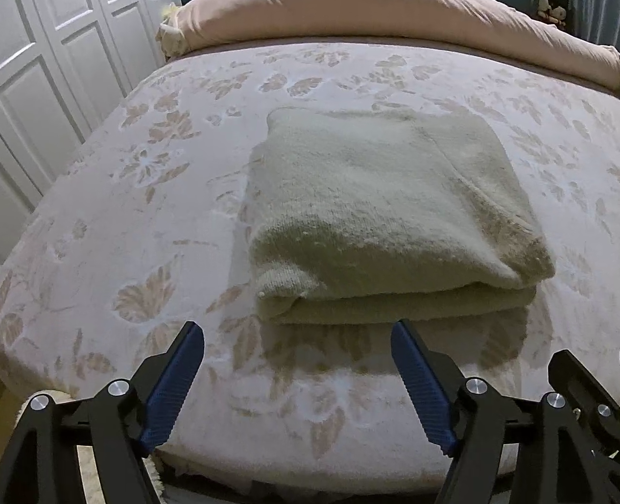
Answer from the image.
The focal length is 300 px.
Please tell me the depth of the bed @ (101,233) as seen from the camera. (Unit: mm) 296
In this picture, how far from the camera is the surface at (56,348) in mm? 213
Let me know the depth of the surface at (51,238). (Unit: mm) 299
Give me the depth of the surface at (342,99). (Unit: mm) 442
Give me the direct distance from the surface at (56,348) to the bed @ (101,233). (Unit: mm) 149
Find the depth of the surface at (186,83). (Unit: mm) 535
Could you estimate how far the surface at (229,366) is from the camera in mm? 214
